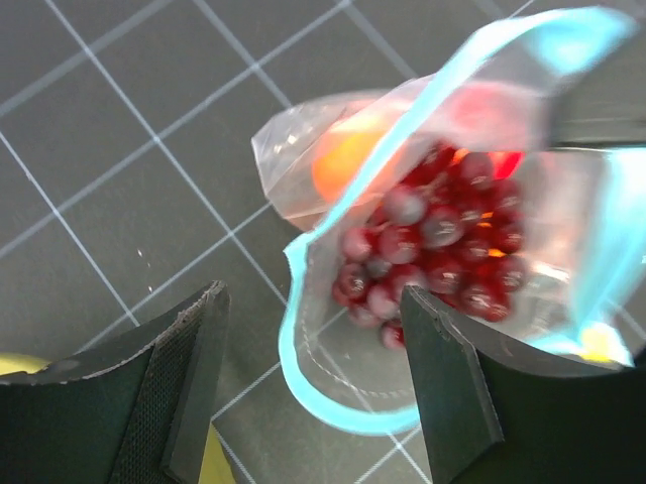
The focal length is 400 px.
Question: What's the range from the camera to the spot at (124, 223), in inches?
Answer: About 13 in

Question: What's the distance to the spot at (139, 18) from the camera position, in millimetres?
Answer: About 359 mm

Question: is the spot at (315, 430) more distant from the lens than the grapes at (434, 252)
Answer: Yes

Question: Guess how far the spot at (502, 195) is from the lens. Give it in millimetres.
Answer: About 217 mm

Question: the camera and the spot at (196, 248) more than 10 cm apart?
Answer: Yes

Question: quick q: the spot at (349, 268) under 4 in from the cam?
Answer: No

